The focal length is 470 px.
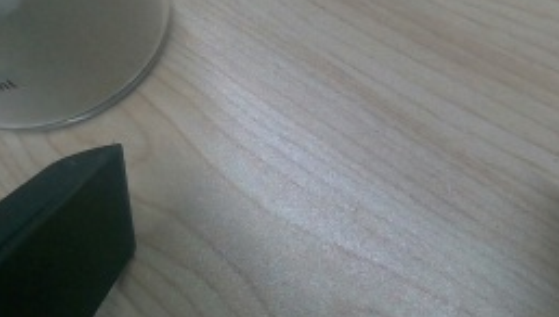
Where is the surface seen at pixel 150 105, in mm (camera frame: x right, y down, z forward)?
(-27, -11, 100)

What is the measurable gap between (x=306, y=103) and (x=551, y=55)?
0.056m

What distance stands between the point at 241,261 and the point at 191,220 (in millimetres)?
12

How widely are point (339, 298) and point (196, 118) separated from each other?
45mm

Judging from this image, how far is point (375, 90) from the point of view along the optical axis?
3.88 inches

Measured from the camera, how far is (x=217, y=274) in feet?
0.278

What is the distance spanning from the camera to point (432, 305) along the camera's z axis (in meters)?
0.080

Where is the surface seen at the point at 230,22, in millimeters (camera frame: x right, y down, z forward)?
(-11, -31, 108)

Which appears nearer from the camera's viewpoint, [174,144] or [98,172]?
[98,172]

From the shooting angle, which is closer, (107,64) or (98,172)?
(98,172)

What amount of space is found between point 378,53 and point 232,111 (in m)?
0.035

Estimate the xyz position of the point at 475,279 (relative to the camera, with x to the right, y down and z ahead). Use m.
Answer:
(0.034, 0.021, 0.081)

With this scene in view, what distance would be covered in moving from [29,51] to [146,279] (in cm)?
4.3

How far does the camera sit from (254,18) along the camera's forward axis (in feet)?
0.356

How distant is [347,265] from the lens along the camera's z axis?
8.4 centimetres

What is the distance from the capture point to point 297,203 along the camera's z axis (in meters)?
0.089

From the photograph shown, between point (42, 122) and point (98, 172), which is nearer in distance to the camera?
point (98, 172)

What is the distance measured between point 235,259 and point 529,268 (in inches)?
2.06

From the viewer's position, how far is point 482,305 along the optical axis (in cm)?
8.0

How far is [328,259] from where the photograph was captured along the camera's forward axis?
0.277 feet

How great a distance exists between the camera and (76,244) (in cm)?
6.4
